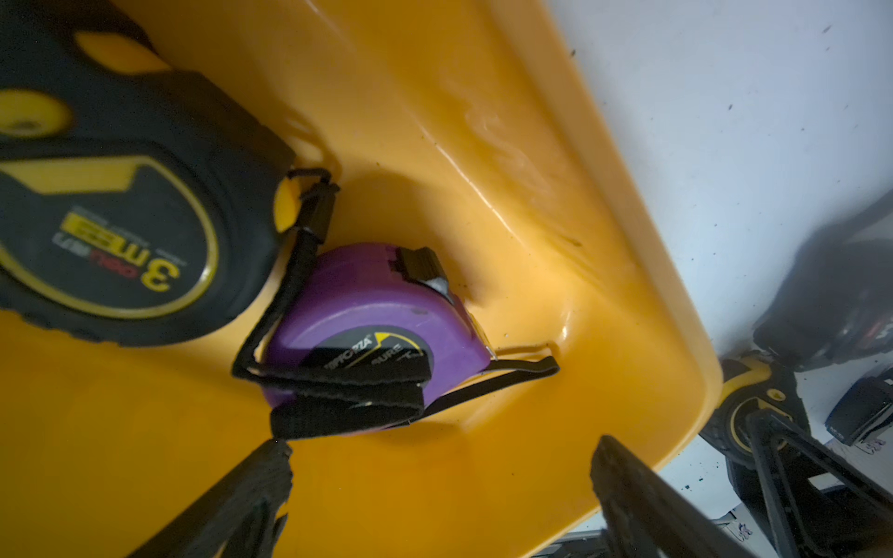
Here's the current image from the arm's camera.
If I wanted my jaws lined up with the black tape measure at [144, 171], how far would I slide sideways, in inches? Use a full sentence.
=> The lateral shift required before the jaws line up with the black tape measure at [144, 171] is 2.3 inches to the left.
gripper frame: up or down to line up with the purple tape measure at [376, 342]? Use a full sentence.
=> For pointing at the purple tape measure at [376, 342], the required vertical shift in gripper coordinates is up.
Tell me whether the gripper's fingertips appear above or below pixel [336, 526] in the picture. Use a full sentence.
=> The gripper's fingertips appear above pixel [336, 526] in the picture.
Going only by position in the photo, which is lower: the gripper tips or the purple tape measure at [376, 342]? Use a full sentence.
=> The gripper tips are lower in the photo.
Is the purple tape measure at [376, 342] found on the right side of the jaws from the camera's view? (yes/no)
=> No
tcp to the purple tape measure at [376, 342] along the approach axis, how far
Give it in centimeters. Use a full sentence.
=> Along where the gripper points, the separation between its tips and the purple tape measure at [376, 342] is 1.6 centimeters.
